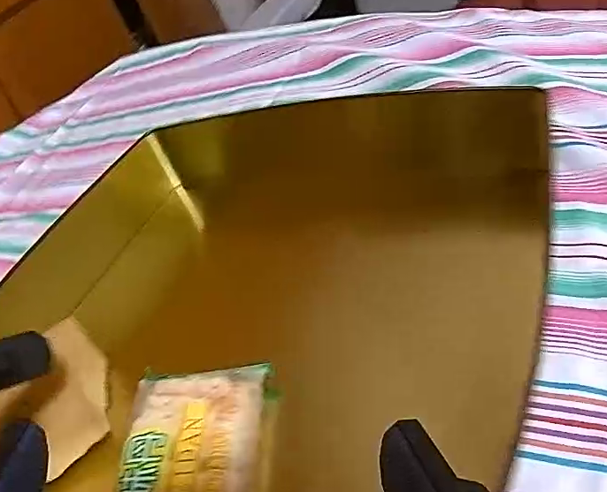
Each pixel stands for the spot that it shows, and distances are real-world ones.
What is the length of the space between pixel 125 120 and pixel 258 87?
0.167 meters

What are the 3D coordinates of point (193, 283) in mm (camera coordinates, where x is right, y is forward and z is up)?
(-62, 304, -21)

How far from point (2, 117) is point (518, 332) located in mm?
913

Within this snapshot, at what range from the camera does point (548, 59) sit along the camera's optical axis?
0.362 m

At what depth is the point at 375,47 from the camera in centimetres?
46.4

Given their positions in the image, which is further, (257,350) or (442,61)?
(442,61)

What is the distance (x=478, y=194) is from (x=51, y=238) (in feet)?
0.820

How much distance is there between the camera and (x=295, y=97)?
44.5 cm

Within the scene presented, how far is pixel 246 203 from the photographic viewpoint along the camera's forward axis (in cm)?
34.8

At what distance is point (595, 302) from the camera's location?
0.672ft

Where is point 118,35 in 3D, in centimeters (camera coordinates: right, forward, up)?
(-39.3, 109.4, 47.3)

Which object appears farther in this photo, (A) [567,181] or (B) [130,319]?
(B) [130,319]

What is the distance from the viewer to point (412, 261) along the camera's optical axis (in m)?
0.261

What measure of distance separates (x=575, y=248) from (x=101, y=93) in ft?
2.070

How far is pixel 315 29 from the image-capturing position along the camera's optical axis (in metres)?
0.560

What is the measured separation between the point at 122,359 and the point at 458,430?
17.8 cm

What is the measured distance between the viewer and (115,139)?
20.94 inches

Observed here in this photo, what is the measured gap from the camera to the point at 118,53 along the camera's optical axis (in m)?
1.093

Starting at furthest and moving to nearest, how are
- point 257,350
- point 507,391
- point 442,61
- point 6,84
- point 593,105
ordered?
1. point 6,84
2. point 442,61
3. point 593,105
4. point 257,350
5. point 507,391

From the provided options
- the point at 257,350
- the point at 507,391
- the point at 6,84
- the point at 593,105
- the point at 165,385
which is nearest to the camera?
the point at 507,391

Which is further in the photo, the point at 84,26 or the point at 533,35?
the point at 84,26

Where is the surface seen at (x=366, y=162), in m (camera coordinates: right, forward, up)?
(0.038, 0.323, 0.049)

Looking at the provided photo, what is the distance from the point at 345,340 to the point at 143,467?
103 mm
